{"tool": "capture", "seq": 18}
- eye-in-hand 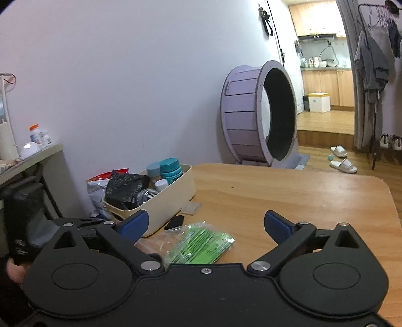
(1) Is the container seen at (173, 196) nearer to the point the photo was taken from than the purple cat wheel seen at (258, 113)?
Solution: Yes.
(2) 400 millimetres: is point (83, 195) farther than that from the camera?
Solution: Yes.
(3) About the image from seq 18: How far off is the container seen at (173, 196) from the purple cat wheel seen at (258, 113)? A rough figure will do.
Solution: 850 millimetres.
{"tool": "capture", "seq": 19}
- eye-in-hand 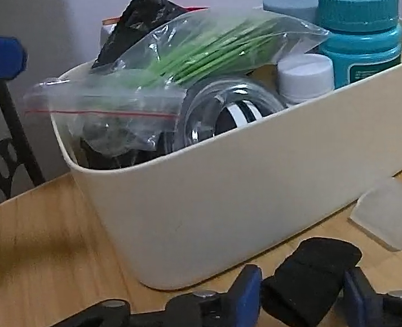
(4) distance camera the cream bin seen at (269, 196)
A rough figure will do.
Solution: 166 millimetres.
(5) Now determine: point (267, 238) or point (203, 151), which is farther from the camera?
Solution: Point (267, 238).
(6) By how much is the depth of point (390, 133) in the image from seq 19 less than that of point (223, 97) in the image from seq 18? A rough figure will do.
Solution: 998 millimetres.
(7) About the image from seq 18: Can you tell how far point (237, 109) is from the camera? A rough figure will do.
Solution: 1123 millimetres.
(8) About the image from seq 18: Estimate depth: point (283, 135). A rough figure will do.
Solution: 1604 millimetres.
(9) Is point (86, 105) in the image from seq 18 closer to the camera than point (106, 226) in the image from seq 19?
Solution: No.
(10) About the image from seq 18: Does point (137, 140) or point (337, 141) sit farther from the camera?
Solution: Point (337, 141).
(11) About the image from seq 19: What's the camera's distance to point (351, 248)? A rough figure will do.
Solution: 162 millimetres.
